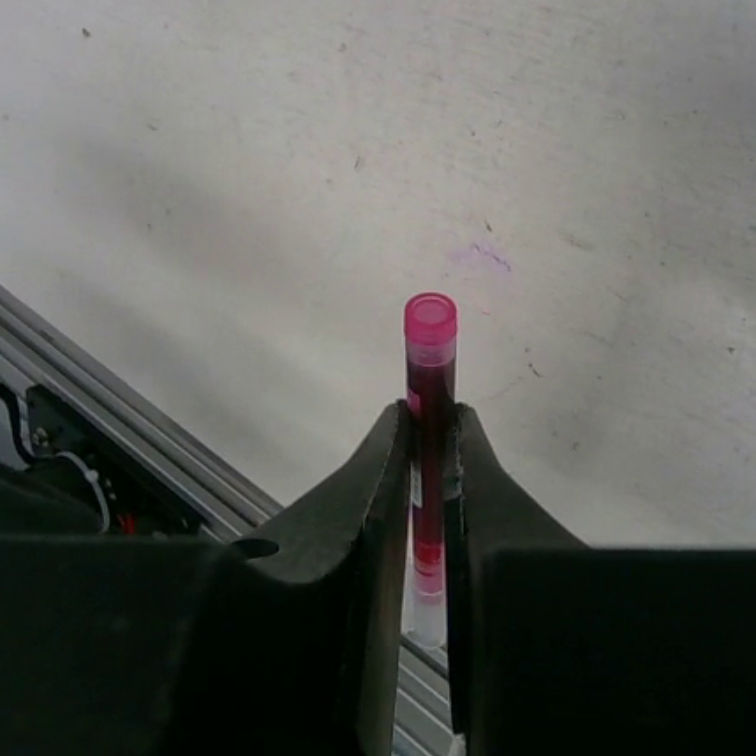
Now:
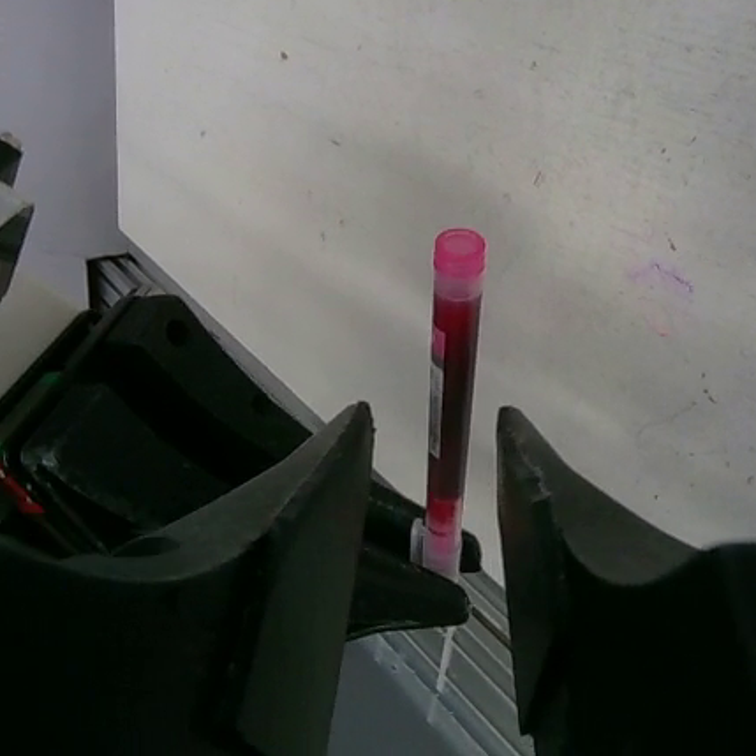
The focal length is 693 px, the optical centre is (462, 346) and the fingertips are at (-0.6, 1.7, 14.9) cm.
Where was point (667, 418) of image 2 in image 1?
[497, 393]
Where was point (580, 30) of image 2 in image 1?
[385, 12]
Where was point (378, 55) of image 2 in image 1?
[186, 34]
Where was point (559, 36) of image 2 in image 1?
[365, 17]
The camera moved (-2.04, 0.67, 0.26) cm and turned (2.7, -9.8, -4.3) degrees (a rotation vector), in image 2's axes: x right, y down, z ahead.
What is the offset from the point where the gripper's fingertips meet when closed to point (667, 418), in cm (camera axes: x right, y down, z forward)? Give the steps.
Same point in image 1: (497, 393)
Lens distortion: small
Without the rotation = (497, 393) rotated by (-2.7, 9.8, 4.3) degrees = (613, 435)
Parallax in x = 613 - 667 = -54 px
Pixels from centre = 613 - 462 = 151 px
Depth = (focal length · move right - pixels from centre · move ahead) / parallax = (693 · (-2.04) - 151 · 0.26) / (-54) = (-1413.72 - 39.26) / (-54) = -1452.98 / (-54) = 26.9 cm
Right of the camera = (x - centre x) · depth / focal length = (667 - 462) · 26.9 / 693 = 8.0 cm
Down from the camera = (y - centre y) · depth / focal length = (418 - 346) · 26.9 / 693 = 2.8 cm
Offset = (right, down, depth) - fingertips = (8.0, 2.8, 26.9) - (-0.6, 1.7, 14.9) = (8.6, 1.1, 12.0) cm
Is that point where the fingertips would close? no
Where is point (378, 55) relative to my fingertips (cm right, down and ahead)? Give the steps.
Same point in image 1: (186, 34)
Lens distortion: small, but the shift is too small to rely on once the turn is undone
Depth by eye ≈ 34.3 cm
Right of the camera = (x - centre x) · depth / focal length = (378 - 462) · 34.3 / 693 = -4.2 cm
Down from the camera = (y - centre y) · depth / focal length = (55 - 346) · 34.3 / 693 = -14.4 cm
Offset = (right, down, depth) - fingertips = (-4.2, -14.4, 34.3) - (-0.6, 1.7, 14.9) = (-3.6, -16.1, 19.4) cm
Is that point where the fingertips would close? no
